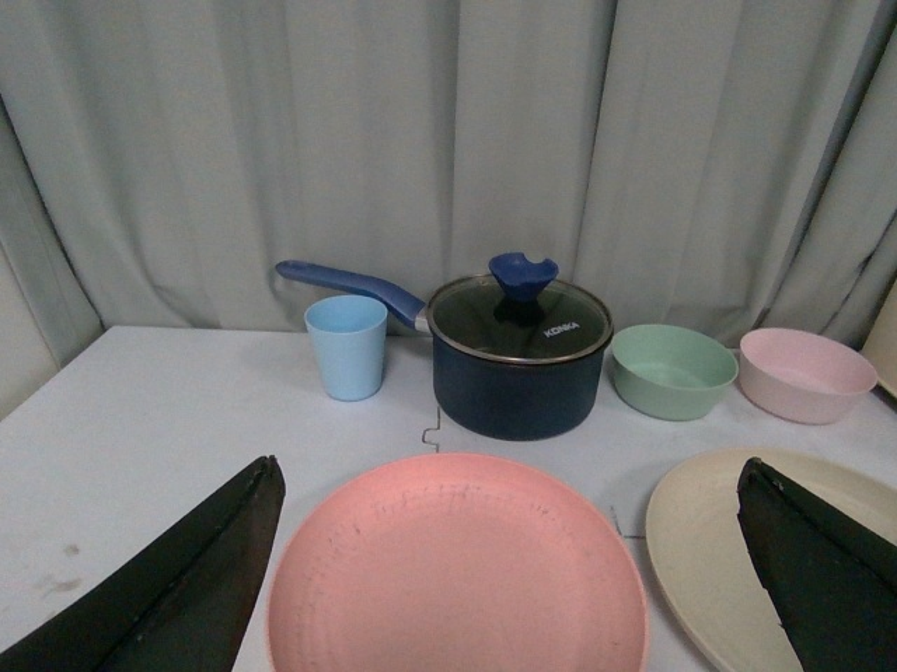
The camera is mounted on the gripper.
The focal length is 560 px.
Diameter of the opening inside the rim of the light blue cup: 0.07 m
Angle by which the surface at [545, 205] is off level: 83 degrees
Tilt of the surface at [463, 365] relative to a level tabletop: 82 degrees
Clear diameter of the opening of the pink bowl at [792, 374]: 0.11 m
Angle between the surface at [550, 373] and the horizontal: 85 degrees
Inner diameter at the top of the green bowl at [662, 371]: 0.11 m
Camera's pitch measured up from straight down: 60 degrees
